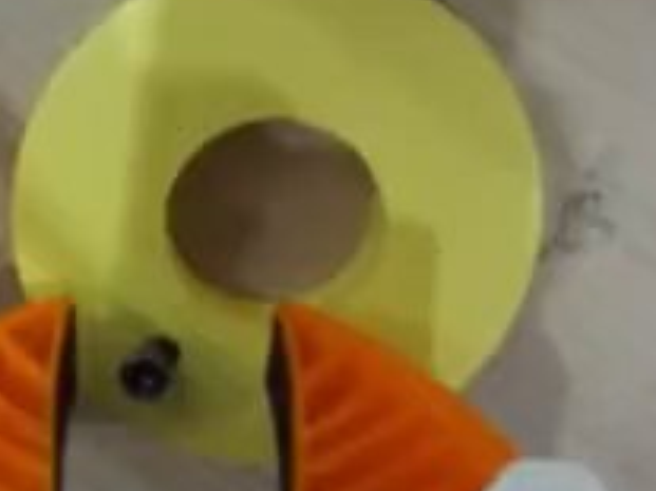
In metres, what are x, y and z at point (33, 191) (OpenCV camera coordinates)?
(-0.050, -0.009, 0.192)

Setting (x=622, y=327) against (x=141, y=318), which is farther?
(x=622, y=327)

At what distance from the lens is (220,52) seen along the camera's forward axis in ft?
0.621

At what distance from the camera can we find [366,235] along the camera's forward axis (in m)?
0.212

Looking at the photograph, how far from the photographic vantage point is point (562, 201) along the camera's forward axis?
0.721ft

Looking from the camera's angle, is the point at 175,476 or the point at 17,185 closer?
the point at 17,185

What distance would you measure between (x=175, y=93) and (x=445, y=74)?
4.4 cm

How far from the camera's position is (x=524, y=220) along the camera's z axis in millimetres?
203

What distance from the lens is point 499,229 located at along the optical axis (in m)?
0.203

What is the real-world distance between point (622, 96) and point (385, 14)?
0.164 ft

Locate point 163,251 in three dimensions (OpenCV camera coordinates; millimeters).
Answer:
(-29, 1, 198)

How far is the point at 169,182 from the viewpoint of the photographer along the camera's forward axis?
0.194 meters

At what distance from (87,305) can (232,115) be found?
0.142 feet

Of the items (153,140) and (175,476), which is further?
(175,476)

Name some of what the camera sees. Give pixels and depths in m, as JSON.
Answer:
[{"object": "yellow disc", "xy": [277, 207], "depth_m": 0.211}, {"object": "small dark screw", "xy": [144, 372], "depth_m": 0.210}]

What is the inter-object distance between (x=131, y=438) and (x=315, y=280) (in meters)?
0.048

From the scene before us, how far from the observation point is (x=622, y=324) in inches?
8.97

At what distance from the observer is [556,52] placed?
212mm
